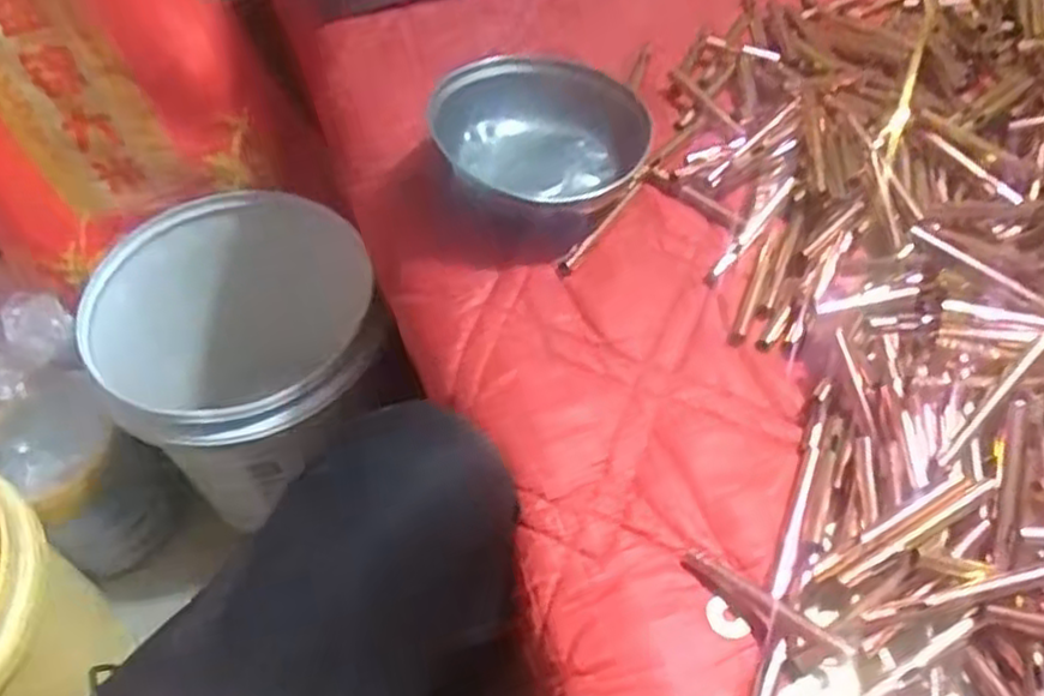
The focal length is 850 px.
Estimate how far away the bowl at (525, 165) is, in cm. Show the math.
Opposite edges: (428, 136), (652, 136)
Physical span ≈ 14.8 cm
Span in the image = 652 − 428 = 224 px
Depth = focal length × physical span / span in the image = 850 × 14.8 / 224 = 56.2 cm
